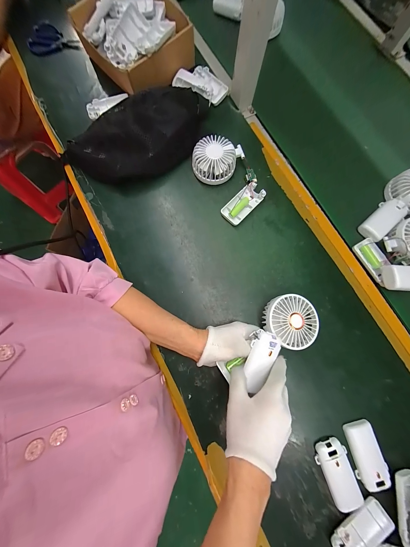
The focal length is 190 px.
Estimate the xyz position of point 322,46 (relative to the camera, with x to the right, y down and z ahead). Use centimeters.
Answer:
(33.0, -63.6, 54.6)

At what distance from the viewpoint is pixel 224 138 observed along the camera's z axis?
376mm

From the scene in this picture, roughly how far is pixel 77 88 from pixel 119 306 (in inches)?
20.54

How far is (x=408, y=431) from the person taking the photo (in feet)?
1.08

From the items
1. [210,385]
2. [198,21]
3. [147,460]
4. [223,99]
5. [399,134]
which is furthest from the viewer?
[399,134]

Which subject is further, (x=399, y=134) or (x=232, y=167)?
(x=399, y=134)

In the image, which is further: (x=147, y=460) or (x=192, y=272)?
(x=192, y=272)

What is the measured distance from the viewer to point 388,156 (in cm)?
73.4

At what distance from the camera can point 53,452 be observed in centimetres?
16.1

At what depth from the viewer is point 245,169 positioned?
40.3 centimetres

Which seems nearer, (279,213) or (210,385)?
(210,385)

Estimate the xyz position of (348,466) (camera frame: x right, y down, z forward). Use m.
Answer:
(0.228, 0.307, 0.311)

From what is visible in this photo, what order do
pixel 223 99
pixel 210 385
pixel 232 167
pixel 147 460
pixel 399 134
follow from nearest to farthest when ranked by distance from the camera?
pixel 147 460 → pixel 210 385 → pixel 232 167 → pixel 223 99 → pixel 399 134

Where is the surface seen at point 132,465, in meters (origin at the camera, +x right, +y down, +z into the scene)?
(-0.074, 0.196, 0.198)

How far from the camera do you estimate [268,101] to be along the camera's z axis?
67.4cm

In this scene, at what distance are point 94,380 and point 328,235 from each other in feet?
1.49

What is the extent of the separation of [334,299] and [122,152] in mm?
487

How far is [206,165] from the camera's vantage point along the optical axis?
0.38 m

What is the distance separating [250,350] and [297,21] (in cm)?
81.5

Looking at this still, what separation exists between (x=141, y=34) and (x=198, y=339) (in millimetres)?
594

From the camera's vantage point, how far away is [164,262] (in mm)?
385

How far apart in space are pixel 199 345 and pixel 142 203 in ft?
1.00

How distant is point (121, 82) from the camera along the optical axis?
430mm
